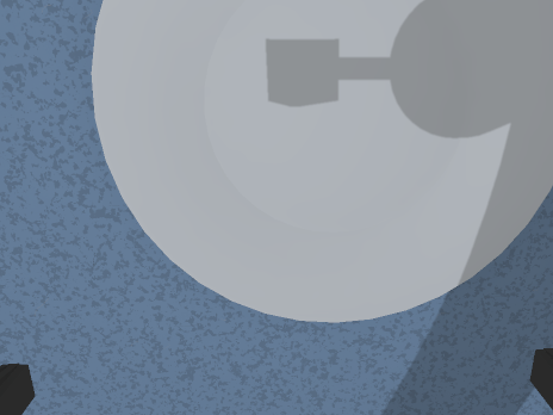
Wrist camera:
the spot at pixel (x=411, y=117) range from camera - 11.2 inches
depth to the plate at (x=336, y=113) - 11.2 inches
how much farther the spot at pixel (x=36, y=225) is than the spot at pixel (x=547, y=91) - 2.0 inches
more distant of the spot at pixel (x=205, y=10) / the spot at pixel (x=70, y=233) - The spot at pixel (x=70, y=233)
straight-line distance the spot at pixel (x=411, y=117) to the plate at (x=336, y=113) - 1.7 inches
